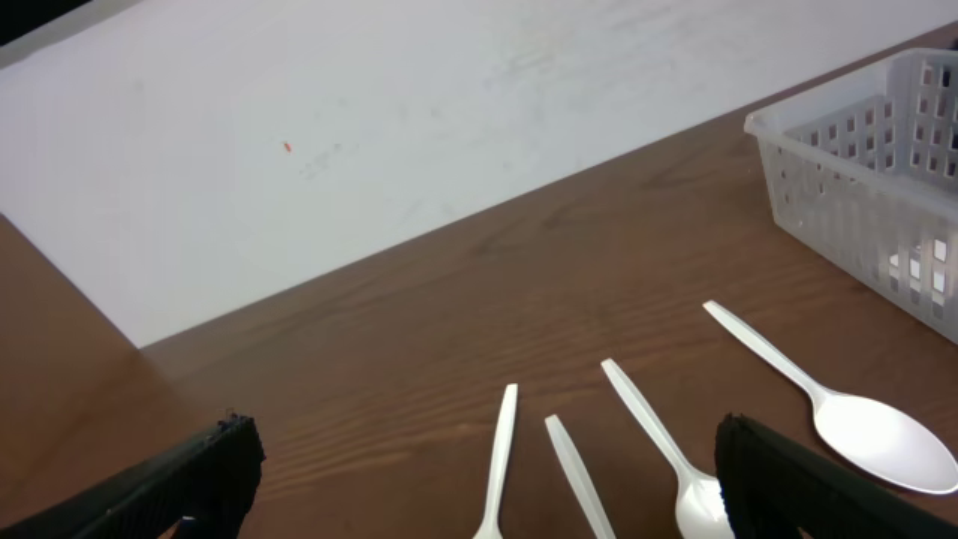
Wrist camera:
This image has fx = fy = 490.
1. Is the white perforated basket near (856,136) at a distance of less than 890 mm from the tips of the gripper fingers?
yes
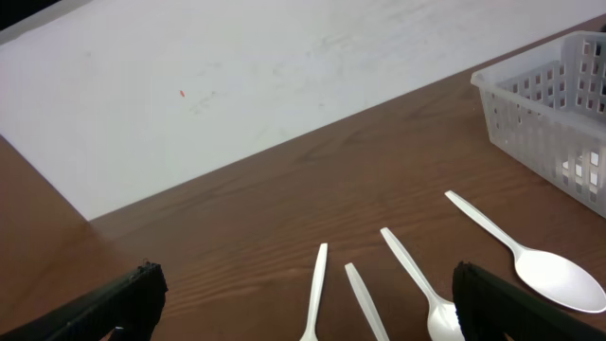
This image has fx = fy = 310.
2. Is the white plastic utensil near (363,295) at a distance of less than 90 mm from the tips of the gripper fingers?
no
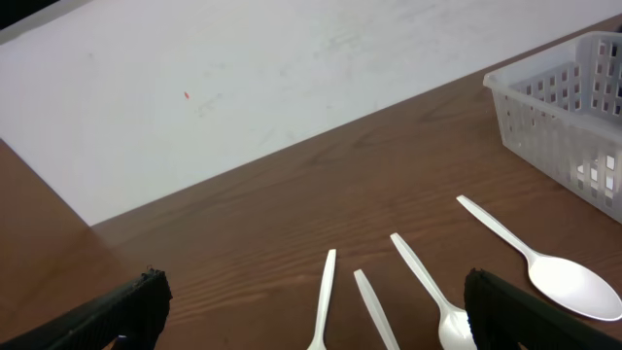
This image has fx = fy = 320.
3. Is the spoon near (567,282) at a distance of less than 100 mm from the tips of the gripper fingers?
no
